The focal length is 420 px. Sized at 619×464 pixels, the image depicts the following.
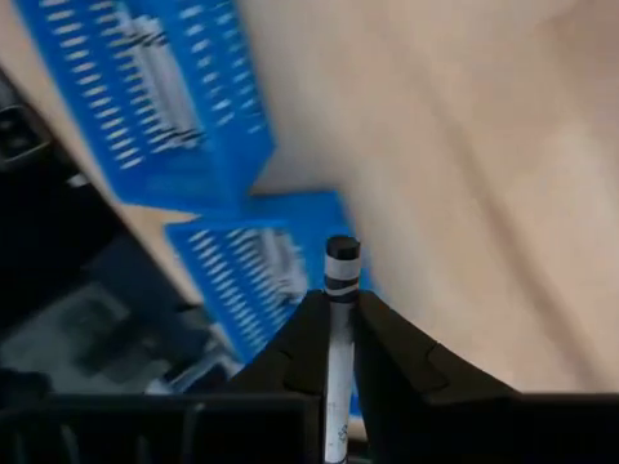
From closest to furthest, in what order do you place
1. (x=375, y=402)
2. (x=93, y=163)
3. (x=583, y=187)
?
(x=375, y=402), (x=583, y=187), (x=93, y=163)

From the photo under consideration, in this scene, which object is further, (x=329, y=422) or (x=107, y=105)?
(x=107, y=105)

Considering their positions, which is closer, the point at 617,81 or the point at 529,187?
the point at 617,81

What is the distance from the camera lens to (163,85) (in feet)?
0.874

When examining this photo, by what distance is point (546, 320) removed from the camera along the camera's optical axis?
0.220 meters

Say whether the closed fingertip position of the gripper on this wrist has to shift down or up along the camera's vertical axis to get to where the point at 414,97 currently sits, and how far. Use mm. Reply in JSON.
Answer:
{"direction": "up", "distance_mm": 81}

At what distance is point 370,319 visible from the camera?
0.286ft

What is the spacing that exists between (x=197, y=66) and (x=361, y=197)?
11.1 centimetres

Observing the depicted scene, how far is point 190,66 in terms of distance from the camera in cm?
18.4

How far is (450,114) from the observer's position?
18.9 centimetres

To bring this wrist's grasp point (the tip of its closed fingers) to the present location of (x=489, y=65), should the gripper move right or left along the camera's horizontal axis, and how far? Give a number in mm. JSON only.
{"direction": "right", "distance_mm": 64}

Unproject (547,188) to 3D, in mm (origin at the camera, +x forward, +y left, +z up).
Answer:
(184, -104, 19)

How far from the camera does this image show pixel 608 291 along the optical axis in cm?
19.4

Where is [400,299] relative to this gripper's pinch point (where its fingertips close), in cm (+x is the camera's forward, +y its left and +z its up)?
(16.0, -4.9, -2.4)

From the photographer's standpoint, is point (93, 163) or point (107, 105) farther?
point (93, 163)

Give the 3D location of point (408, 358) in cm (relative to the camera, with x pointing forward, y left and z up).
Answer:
(6.9, -1.6, -2.1)

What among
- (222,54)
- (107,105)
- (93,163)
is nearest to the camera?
(222,54)

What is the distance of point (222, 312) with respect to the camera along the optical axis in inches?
11.86

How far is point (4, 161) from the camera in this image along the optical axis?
36.2cm

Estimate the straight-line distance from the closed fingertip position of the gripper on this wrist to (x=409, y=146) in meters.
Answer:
0.124

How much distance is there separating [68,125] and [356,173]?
0.937 ft

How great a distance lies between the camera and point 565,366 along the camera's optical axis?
0.229 meters

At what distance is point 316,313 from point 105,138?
0.229 m

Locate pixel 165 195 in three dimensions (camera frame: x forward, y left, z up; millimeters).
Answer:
(256, 88, 22)

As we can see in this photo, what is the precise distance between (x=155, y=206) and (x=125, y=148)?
0.050 meters

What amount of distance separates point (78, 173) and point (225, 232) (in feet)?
0.696

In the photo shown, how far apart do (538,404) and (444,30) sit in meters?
0.171
